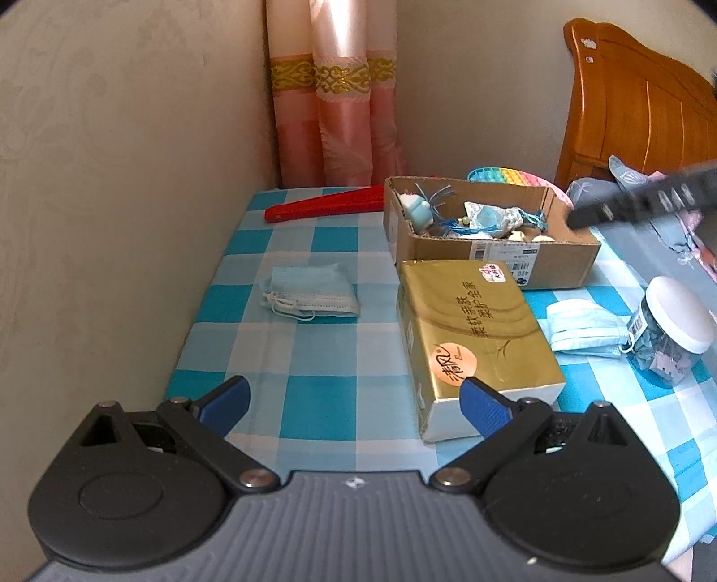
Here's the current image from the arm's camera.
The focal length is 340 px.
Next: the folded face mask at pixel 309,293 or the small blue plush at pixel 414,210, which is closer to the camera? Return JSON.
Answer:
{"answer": "folded face mask"}
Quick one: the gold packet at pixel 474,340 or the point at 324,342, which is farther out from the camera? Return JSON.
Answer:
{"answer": "point at 324,342"}
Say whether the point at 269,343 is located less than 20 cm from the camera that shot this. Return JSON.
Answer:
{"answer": false}
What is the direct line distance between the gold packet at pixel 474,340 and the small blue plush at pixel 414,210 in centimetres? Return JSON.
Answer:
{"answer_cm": 19.8}
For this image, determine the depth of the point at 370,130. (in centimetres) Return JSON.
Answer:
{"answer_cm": 54.3}
